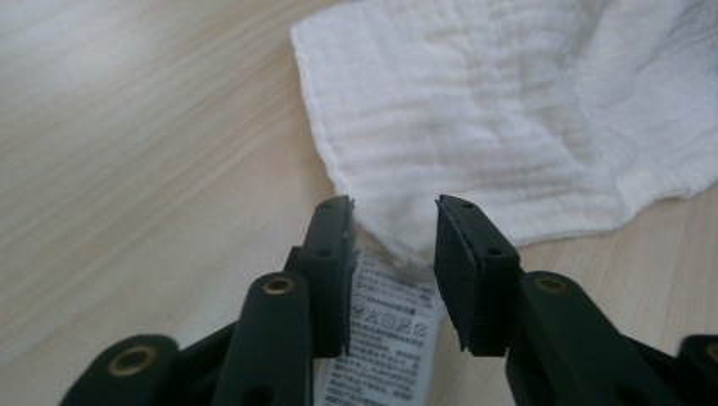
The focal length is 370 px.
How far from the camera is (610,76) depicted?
0.170 metres

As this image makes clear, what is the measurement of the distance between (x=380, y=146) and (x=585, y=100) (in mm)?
106

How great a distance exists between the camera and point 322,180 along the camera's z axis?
13.4 cm

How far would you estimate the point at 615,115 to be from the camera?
162 millimetres

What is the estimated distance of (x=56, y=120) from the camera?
130mm

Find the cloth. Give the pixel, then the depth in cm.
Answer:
(508,109), 14.1 cm

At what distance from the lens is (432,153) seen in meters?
0.124

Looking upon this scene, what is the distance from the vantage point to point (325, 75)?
0.438 ft

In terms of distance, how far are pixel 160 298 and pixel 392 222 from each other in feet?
0.238

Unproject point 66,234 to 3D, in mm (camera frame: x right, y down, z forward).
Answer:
(-90, 10, 113)

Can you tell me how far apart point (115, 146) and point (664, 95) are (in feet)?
0.775

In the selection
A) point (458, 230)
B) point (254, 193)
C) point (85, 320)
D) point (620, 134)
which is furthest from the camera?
point (620, 134)

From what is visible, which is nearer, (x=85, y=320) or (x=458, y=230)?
(x=458, y=230)

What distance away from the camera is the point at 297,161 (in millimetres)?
138

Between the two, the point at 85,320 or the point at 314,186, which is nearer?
the point at 85,320

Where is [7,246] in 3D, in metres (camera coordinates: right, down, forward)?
(-0.104, 0.013, 0.108)

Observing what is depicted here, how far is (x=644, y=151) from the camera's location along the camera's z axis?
0.499ft

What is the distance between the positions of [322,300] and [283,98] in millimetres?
103
